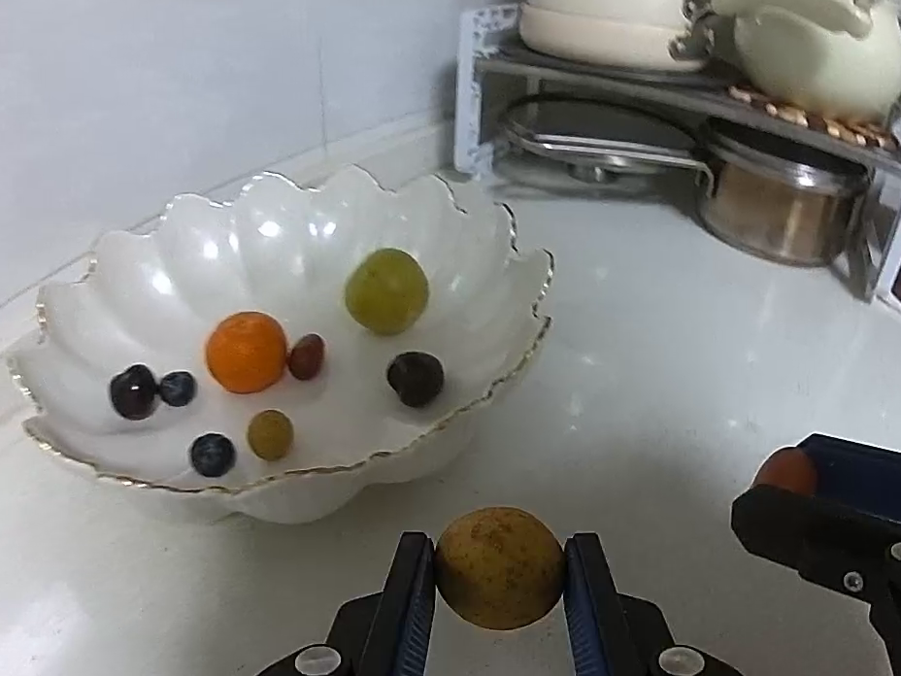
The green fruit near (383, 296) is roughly five centimetres across.
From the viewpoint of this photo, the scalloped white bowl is thirty-eight centimetres away.
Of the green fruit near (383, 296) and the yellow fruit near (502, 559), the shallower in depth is the yellow fruit.
